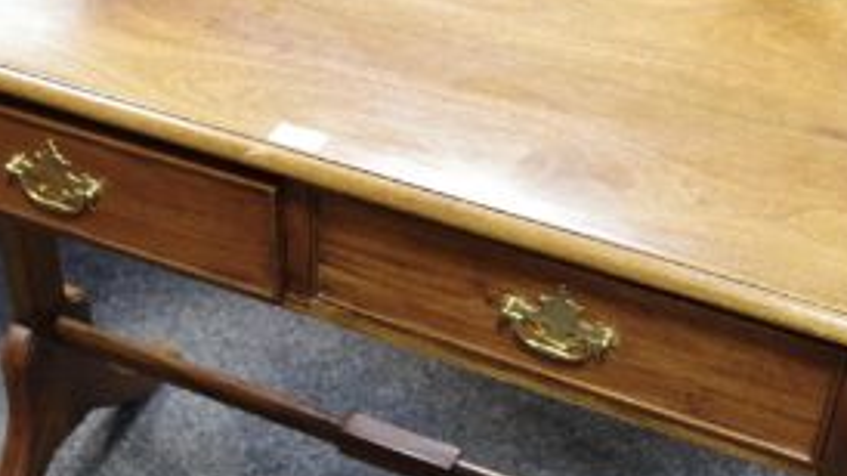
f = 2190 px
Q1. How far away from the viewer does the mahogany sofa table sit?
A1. ~1.41 m.

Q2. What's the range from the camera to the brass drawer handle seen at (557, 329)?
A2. ~1.43 m.

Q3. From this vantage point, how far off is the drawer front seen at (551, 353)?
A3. ~1.43 m.

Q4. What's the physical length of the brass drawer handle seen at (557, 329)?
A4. ~0.08 m.

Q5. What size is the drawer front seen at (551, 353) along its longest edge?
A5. ~0.35 m.

